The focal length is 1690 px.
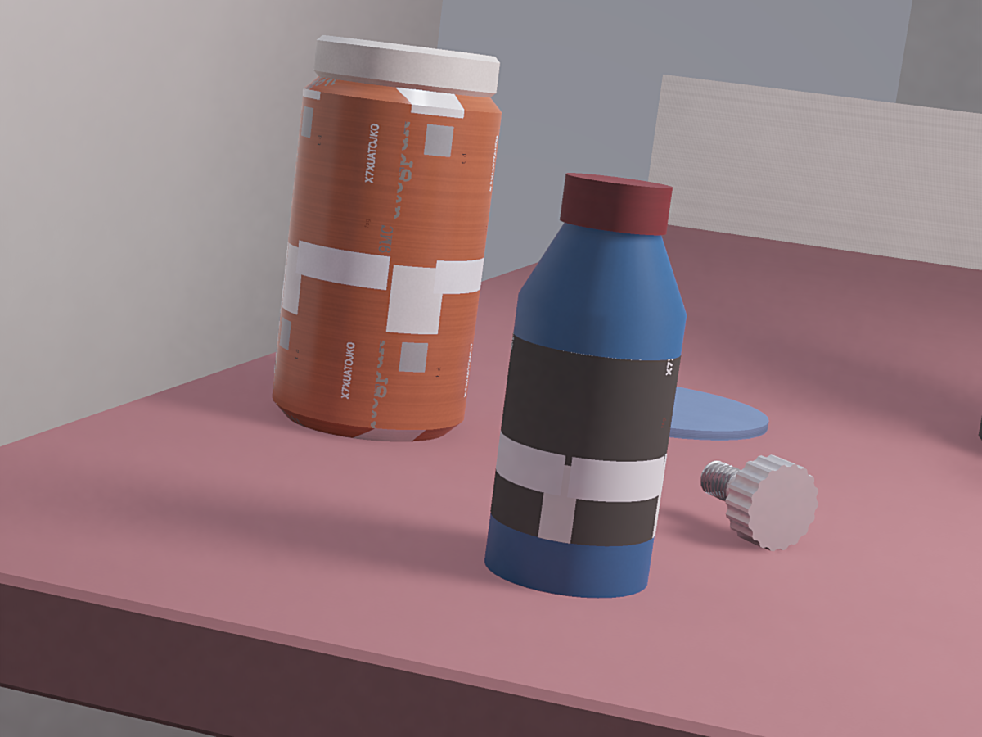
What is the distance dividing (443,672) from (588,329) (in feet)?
0.345

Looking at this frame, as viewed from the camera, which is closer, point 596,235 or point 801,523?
point 596,235

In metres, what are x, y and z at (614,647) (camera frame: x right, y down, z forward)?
(0.031, 0.071, 0.427)

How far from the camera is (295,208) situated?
24.46 inches

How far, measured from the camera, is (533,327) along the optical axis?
1.510 feet

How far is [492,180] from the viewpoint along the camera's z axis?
62.8 cm

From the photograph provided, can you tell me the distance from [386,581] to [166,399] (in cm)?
21.6

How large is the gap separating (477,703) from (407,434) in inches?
9.18

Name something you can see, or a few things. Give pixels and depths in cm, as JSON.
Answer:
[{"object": "bolt", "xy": [764, 499], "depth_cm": 53.0}]

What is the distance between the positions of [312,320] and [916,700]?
0.915ft

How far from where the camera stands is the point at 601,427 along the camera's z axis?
1.495 ft

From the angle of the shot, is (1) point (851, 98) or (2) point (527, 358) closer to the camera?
(2) point (527, 358)

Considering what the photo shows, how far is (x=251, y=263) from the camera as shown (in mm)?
1418

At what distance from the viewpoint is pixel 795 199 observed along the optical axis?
68.02 inches

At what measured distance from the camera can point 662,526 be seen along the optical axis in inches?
21.65

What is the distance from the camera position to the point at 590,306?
1.480 feet

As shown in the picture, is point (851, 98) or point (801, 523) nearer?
point (801, 523)

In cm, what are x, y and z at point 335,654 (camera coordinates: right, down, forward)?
(-3.7, 6.8, 40.3)
